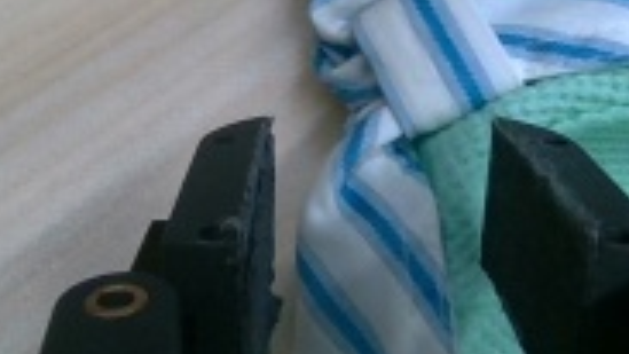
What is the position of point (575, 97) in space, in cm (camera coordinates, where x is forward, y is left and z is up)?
(11.2, -3.9, 1.2)

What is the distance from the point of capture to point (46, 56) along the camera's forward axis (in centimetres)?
14.1

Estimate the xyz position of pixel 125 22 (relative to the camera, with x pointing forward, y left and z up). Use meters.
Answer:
(0.146, 0.037, 0.031)

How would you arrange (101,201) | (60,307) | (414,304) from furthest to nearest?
(101,201), (414,304), (60,307)

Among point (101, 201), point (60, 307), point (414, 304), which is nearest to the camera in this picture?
point (60, 307)

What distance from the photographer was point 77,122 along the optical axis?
0.137m

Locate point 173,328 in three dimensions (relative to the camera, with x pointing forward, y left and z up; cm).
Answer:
(6.5, 1.2, -1.3)

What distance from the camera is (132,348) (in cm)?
6.3

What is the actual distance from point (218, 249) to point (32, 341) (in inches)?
2.63

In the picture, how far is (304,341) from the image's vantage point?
0.102m

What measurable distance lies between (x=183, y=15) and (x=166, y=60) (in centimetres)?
1.1

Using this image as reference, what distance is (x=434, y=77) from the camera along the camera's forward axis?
0.110m

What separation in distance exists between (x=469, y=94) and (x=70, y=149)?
0.238 ft

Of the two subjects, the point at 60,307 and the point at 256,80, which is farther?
the point at 256,80

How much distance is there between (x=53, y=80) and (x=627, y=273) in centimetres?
10.8

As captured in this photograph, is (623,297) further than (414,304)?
No

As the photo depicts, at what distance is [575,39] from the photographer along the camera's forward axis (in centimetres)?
11.4

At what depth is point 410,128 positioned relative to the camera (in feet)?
0.361

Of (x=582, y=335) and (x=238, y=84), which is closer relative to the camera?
(x=582, y=335)

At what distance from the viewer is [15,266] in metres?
0.127

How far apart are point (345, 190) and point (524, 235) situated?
25 millimetres

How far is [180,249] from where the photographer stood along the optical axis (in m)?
0.072
